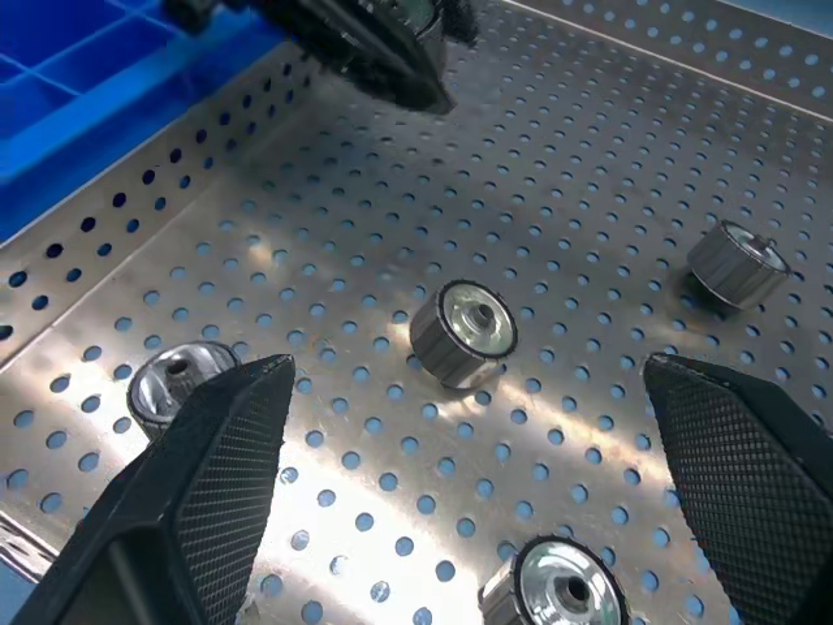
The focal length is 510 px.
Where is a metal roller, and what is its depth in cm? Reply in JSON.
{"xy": [464, 331], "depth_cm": 19.8}
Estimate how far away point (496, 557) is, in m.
0.18
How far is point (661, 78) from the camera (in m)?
0.35
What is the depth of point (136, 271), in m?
0.22
